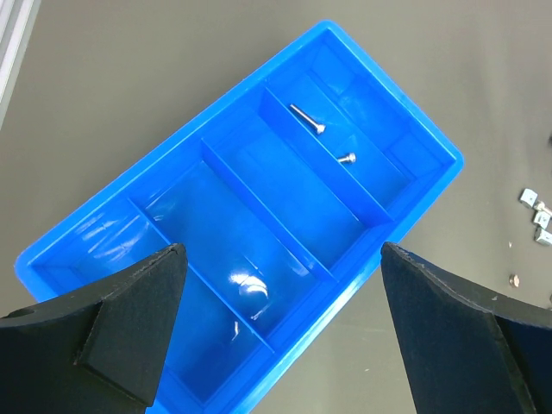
The photo places pixel [536, 134] at a depth of 0.455 metres.
Measured from the camera, pixel [141, 65] is 0.372 metres away.
Comparing pixel [434, 47] and pixel [476, 390], the smaller distance from the camera belongs to pixel [476, 390].
